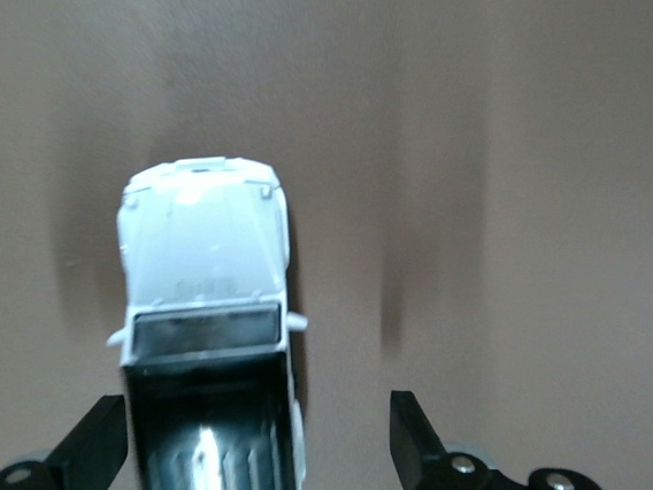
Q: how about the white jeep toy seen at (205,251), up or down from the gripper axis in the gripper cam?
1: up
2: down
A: 1
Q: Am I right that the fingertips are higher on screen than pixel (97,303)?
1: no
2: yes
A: 1
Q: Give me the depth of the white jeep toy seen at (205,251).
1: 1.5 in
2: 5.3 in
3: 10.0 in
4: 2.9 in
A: 2
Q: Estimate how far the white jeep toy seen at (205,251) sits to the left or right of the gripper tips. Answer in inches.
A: left by 0.6 in
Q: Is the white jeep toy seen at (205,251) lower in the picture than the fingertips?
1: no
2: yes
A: 1
